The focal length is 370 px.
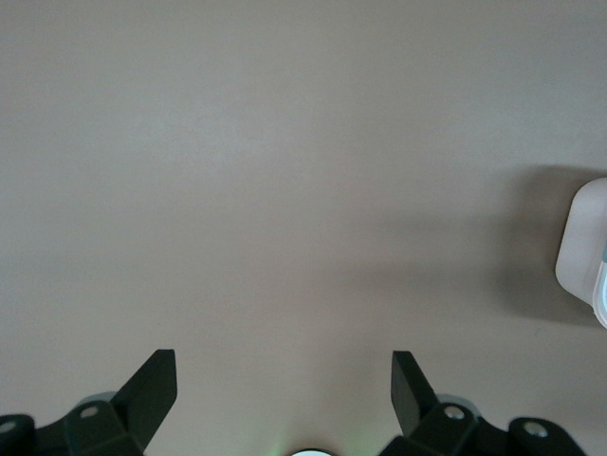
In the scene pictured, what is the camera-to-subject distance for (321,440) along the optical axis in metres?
0.70

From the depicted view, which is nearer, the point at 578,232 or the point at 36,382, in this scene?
the point at 578,232

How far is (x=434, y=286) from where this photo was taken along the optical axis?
641 millimetres

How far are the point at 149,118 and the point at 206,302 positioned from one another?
1.096ft

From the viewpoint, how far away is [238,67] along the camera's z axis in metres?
0.60

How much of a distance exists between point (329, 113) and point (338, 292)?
1.000 ft

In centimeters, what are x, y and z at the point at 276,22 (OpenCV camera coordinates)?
(-4.8, -33.5, 58.4)

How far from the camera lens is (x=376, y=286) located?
0.65 meters

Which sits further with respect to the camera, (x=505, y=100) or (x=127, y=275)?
(x=127, y=275)

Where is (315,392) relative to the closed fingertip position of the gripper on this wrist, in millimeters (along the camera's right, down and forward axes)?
(27, 238, 522)

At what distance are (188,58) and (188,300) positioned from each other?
415mm

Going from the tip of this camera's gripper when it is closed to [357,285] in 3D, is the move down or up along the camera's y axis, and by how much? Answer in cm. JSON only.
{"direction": "down", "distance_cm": 3.2}

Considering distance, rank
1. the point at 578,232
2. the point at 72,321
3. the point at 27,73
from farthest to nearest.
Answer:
1. the point at 72,321
2. the point at 27,73
3. the point at 578,232

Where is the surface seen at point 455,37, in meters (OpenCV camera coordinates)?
(0.235, -0.306, 0.574)

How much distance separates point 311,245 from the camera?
0.64m

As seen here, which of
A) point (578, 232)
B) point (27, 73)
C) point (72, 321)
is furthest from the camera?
point (72, 321)

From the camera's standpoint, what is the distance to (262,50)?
59.2 centimetres

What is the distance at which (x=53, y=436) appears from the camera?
0.10m

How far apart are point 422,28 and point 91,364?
0.83 m

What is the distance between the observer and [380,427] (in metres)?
0.69

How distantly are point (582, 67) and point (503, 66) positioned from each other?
4.79 inches

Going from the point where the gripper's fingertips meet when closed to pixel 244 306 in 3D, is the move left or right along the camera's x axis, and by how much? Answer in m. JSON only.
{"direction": "left", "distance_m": 0.102}

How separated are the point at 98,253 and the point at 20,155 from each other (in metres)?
0.21

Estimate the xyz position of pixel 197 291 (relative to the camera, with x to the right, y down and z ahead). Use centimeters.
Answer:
(-19.7, 10.7, 66.4)

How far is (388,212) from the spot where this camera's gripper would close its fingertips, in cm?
49.3

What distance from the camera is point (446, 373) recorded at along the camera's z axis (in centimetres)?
66.7
